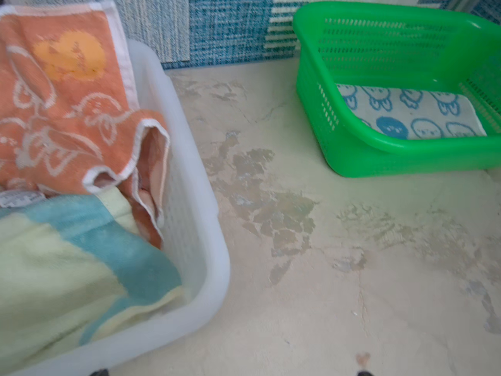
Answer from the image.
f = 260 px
### Turning the photo upside down by flipping it top to bottom, on which side would the orange towel at (54,130) appear, left or right?
A. right B. left
B. left

### Would someone who claims the white basket at (139,338) lies right of the image centre be mistaken?
A. yes B. no
A. yes

